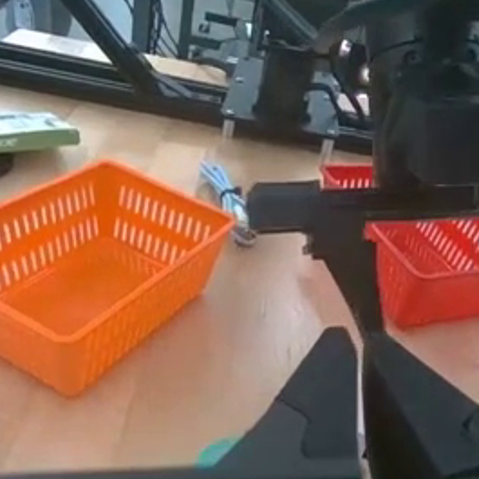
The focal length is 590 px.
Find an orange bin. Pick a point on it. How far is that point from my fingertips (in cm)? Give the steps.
Where the fingertips would meet: at (369, 376), depth ≈ 10.9 cm
Orange bin: at (58, 275), depth ≈ 38.5 cm
Ahead = object depth − fingertip depth = 38.5 − 10.9 = 27.6 cm
Right of the fingertips ≈ -17.7 cm
Down from the fingertips ≈ -1.9 cm
Straight-line distance = √(ahead² + right² + down²) = √(27.6² + (-17.7)² + (-1.9)²) = 32.8 cm
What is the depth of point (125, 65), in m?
0.60
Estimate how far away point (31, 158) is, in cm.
50.0
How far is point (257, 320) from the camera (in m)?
0.40
